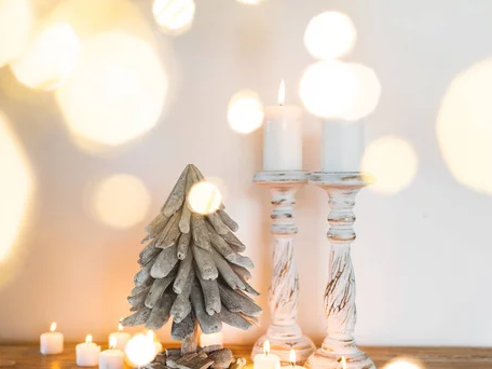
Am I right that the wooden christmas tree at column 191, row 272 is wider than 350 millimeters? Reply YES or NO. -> NO
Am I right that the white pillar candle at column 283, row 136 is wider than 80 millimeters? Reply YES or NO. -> NO
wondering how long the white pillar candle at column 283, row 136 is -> Probably 123 millimeters.
